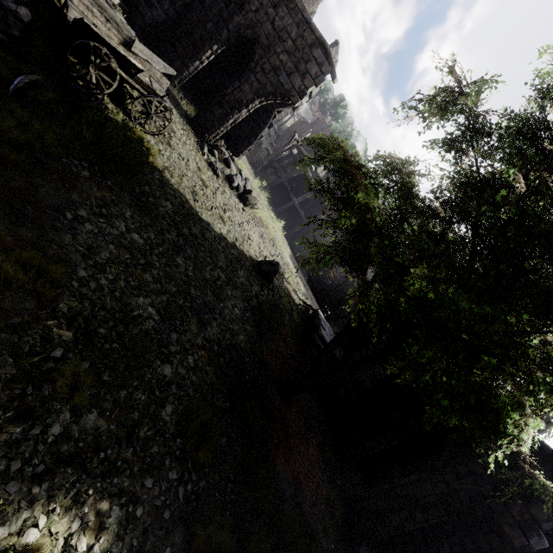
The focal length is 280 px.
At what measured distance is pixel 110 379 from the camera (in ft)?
14.0

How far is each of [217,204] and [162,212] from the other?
180 inches

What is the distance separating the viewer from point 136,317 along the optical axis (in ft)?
17.4

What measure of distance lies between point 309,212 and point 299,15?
17085mm

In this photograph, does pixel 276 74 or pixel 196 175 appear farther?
pixel 276 74

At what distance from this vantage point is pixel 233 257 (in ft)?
35.9

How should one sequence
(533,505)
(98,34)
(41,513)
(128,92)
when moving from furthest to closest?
(128,92), (533,505), (98,34), (41,513)

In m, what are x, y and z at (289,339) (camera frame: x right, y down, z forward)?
(0.57, 2.87, 12.65)

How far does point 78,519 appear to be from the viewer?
124 inches

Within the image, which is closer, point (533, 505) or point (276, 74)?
point (533, 505)

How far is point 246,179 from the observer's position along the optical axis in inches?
644

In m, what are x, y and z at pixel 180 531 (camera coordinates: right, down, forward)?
(-1.45, 3.83, 4.15)

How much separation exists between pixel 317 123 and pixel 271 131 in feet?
82.6

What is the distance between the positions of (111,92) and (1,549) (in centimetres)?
991

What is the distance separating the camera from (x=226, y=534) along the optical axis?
4566 mm

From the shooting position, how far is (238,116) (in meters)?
12.8

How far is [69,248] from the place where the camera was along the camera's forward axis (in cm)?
474

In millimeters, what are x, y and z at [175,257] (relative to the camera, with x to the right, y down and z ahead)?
(-2688, -496, 7383)

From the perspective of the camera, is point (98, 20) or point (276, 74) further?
point (276, 74)

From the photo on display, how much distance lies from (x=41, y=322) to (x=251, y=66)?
520 inches

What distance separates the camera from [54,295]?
13.0 feet

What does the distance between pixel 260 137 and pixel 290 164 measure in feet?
54.3

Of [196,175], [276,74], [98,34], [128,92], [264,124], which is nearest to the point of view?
[98,34]
